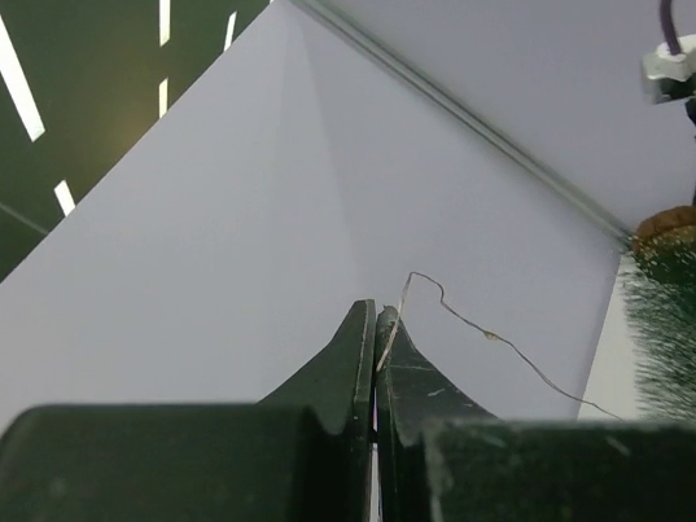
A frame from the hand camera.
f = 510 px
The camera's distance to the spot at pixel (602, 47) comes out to 81.4 cm.
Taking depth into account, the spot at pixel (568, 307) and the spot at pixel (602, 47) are 50.1 cm apart.
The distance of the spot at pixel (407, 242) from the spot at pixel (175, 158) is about 43.4 cm.
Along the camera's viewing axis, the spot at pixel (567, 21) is 80.6 cm out.
